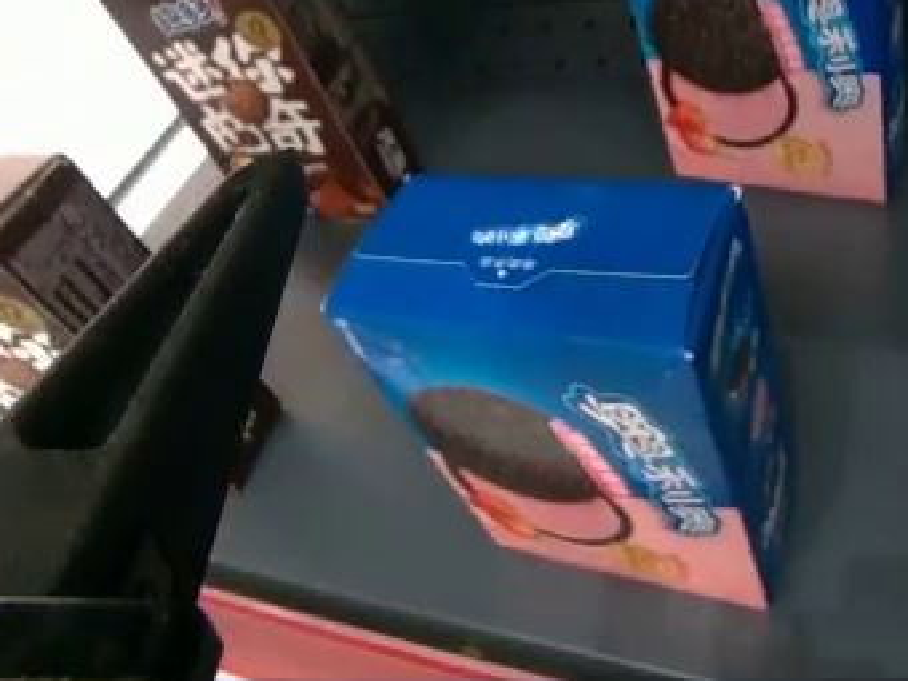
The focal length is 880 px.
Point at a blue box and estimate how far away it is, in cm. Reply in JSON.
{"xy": [543, 308], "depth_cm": 19.6}
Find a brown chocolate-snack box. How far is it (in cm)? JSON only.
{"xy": [222, 6], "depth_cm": 37.6}
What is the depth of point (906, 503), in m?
0.284
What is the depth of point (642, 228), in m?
0.201
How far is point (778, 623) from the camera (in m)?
0.269
